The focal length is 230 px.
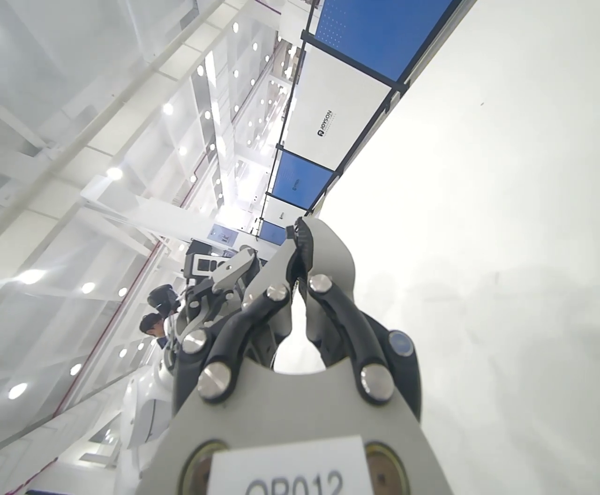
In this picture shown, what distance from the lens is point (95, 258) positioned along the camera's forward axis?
5.382m

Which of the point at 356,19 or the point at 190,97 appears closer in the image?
the point at 356,19

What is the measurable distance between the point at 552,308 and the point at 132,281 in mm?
8588

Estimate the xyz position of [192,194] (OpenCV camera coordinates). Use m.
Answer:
(-3.755, -1.513, 7.190)

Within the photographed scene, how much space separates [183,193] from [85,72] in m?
3.501

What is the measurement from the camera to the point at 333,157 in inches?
116.94

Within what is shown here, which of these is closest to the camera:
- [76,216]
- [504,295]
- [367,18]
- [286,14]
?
[504,295]

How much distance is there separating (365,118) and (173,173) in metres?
6.498

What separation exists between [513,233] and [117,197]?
6.616 m

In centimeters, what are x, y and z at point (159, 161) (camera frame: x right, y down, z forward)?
(-423.8, -229.5, 618.0)

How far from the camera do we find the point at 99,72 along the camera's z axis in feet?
15.461

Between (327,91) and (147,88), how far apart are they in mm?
5770

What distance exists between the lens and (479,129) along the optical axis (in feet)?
0.654

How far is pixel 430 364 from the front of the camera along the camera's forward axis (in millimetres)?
159

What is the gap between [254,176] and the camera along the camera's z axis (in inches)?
296.61

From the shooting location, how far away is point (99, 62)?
183.72 inches

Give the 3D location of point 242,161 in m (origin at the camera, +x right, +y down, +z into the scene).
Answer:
(-2.121, -2.724, 7.499)

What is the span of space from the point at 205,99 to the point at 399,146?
8598 millimetres

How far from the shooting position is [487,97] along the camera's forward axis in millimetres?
204

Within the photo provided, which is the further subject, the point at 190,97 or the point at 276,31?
the point at 276,31

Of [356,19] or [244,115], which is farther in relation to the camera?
[244,115]

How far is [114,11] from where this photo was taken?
4.581m

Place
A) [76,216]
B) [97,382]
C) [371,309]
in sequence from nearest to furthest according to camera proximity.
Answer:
[371,309]
[76,216]
[97,382]
